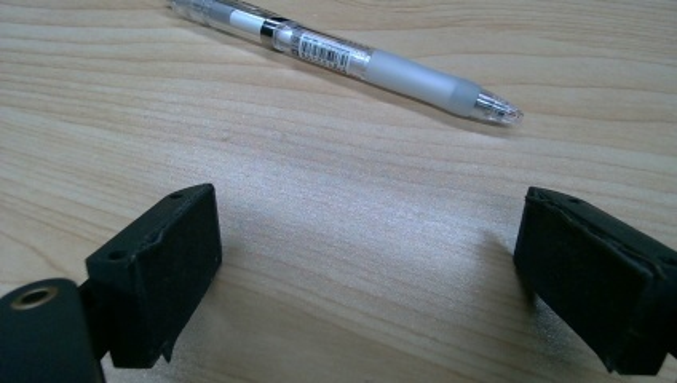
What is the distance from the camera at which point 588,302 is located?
0.067 meters

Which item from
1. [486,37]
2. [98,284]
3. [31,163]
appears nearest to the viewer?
[98,284]

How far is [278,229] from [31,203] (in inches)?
3.08

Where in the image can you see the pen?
[344, 55]

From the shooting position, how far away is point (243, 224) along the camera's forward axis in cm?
10.5

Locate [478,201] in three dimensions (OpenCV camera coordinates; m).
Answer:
(0.044, 0.003, 0.108)

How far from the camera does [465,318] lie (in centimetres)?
9.3

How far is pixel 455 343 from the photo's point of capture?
0.090 meters

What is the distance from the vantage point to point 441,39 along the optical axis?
0.140 metres

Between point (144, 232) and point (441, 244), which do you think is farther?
point (441, 244)

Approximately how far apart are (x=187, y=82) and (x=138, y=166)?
0.124ft

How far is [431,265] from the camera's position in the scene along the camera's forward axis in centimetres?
9.9

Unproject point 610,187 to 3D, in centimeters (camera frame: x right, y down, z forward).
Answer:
(8.8, -0.1, 11.1)

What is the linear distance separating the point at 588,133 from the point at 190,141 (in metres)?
0.137

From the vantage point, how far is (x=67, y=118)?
0.122 m

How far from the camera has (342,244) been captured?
102 millimetres

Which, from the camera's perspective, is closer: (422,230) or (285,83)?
(422,230)

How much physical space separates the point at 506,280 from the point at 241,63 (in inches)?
4.67
